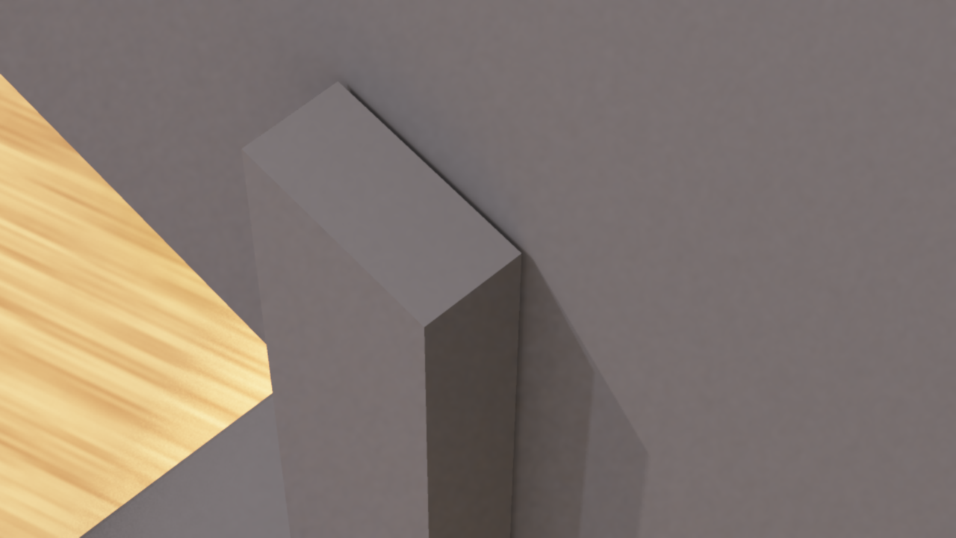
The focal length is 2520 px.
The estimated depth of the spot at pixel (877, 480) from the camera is 428 millimetres.
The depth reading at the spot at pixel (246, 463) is 766 millimetres.
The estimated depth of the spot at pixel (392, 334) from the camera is 494 millimetres.
